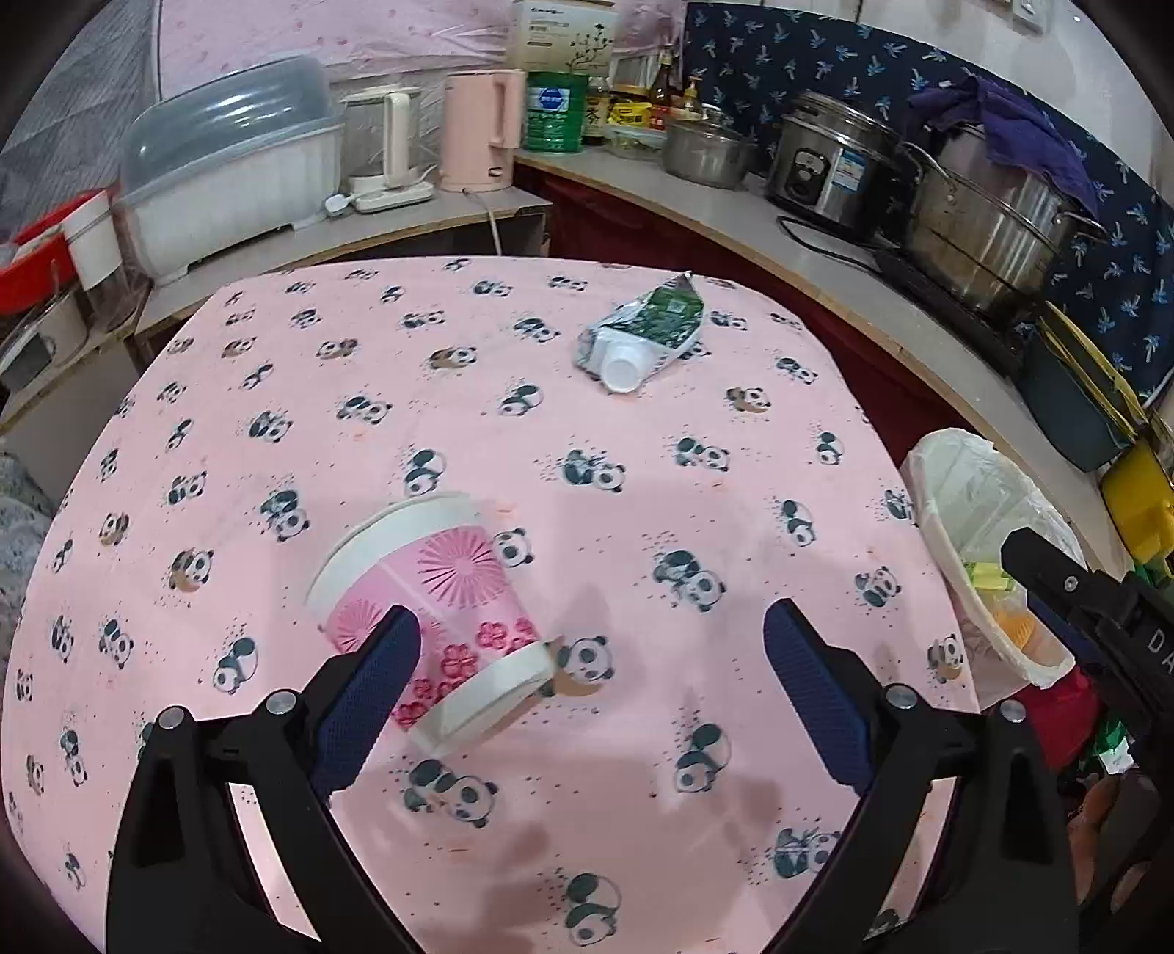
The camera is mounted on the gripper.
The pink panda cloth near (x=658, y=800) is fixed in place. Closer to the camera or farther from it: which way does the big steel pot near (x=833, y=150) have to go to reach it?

closer

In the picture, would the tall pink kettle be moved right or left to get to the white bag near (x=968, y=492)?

right

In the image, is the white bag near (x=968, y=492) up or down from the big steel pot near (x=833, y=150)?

down

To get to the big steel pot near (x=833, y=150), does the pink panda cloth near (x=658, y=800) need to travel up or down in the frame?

up

